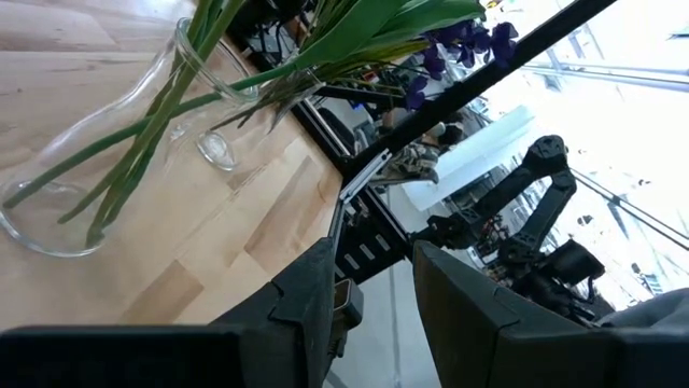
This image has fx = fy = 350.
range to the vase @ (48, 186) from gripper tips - 18 cm
